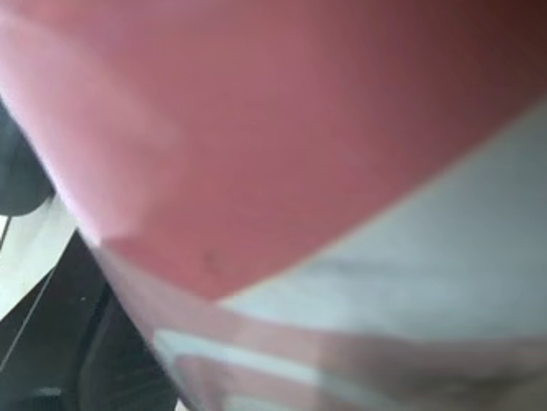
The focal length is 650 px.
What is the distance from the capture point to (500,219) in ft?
0.157

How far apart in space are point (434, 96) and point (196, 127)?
0.058 feet

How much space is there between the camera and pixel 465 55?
0.133 ft

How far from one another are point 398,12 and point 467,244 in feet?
0.064

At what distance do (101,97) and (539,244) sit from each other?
0.036m

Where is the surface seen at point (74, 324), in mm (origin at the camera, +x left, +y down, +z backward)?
(19, 11, -65)

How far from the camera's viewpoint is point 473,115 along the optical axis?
0.043 meters

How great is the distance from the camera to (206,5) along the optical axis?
0.043 meters

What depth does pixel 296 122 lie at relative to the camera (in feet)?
0.150

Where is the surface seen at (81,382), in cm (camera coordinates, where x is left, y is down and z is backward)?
(1.7, 1.6, -6.2)

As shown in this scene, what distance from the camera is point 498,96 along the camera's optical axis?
0.138 ft

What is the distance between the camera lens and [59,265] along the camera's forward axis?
0.234 ft

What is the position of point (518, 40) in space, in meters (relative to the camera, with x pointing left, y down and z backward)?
(-0.016, -0.011, -0.040)

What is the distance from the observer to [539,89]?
1.64 inches

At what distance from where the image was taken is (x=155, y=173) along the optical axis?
5.4 centimetres
